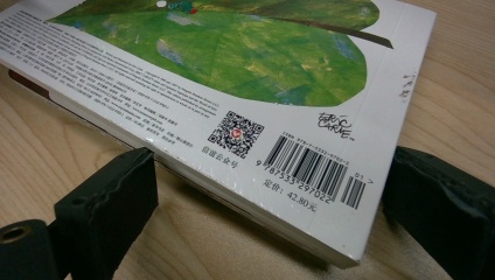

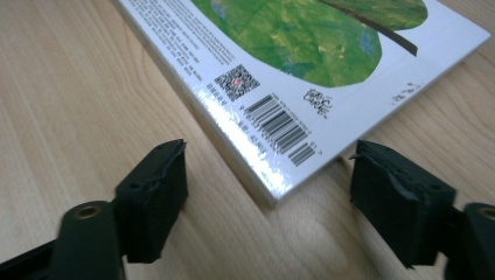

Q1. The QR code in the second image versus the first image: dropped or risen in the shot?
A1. risen

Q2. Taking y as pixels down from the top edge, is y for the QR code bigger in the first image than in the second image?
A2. yes

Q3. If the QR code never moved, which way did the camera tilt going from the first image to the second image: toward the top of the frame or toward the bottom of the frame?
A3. toward the bottom of the frame

